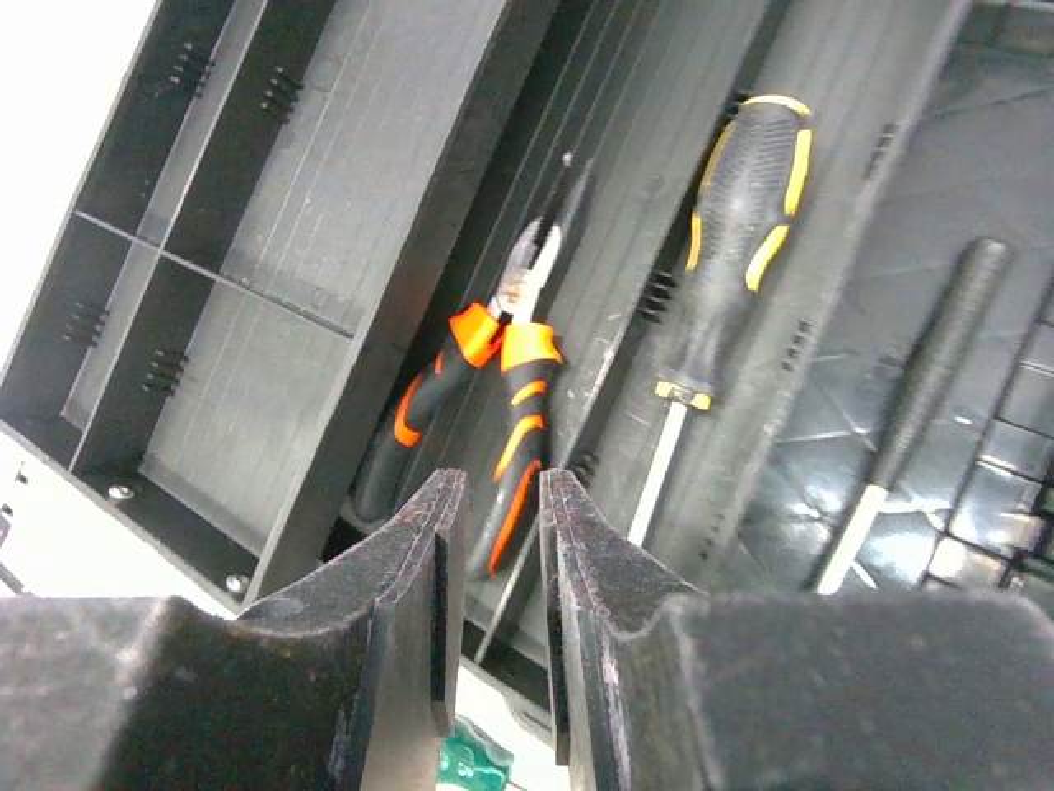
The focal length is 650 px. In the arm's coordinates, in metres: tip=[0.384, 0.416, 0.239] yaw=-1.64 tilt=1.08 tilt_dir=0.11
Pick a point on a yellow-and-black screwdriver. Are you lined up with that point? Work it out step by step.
Yellow-and-black screwdriver: pixel (751, 185)
Going straight down, the gripper lands at: (593, 496)
Offset right in the image ≈ 0.061 m
Offset up in the image ≈ 0.092 m
Image right, in the arm's axes = (cos(yaw), sin(yaw)) = (cos(-1.64), sin(-1.64)) = (-0.069, -0.998)
Image up, in the arm's axes = (-sin(yaw), cos(yaw)) = (0.998, -0.069)
Move = offset right · image right + offset up · image up = 0.061 · (-0.069, -0.998) + 0.092 · (0.998, -0.069) = (0.088, -0.067) m
Goal = tip + move = (0.384, 0.416) + (0.088, -0.067) = (0.472, 0.349) m
Distance to move = √(0.088² + (-0.067)²) = 0.111 m
Lined up (within 0.02 m)? 0.111 ≥ 0.02, so no
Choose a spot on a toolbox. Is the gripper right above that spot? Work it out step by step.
Toolbox: pixel (320, 173)
Going straight down, the gripper lands at: (593, 496)
Offset right in the image ≈ -0.083 m
Offset up in the image ≈ 0.114 m
Image right, in the arm's axes = (cos(yaw), sin(yaw)) = (cos(-1.64), sin(-1.64)) = (-0.069, -0.998)
Image up, in the arm's axes = (-sin(yaw), cos(yaw)) = (0.998, -0.069)
Move = offset right · image right + offset up · image up = -0.083 · (-0.069, -0.998) + 0.114 · (0.998, -0.069) = (0.119, 0.075) m
Goal = tip + move = (0.384, 0.416) + (0.119, 0.075) = (0.503, 0.491) m
Distance to move = √(0.119² + 0.075²) = 0.141 m
Lined up (within 0.02 m)? 0.141 ≥ 0.02, so no
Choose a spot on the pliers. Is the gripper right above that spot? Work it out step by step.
Pliers: pixel (503, 328)
Going straight down, the gripper lands at: (593, 496)
Offset right in the image ≈ -0.030 m
Offset up in the image ≈ 0.062 m
Image right, in the arm's axes = (cos(yaw), sin(yaw)) = (cos(-1.64), sin(-1.64)) = (-0.069, -0.998)
Image up, in the arm's axes = (-sin(yaw), cos(yaw)) = (0.998, -0.069)
Move = offset right · image right + offset up · image up = -0.030 · (-0.069, -0.998) + 0.062 · (0.998, -0.069) = (0.064, 0.026) m
Goal = tip + move = (0.384, 0.416) + (0.064, 0.026) = (0.448, 0.442) m
Distance to move = √(0.064² + 0.026²) = 0.069 m
Lined up (within 0.02 m)? 0.069 ≥ 0.02, so no
